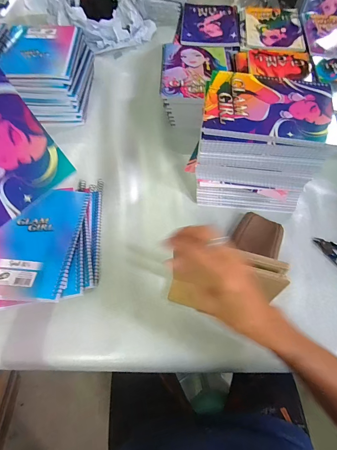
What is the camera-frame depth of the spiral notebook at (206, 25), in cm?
68.8
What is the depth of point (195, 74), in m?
0.590
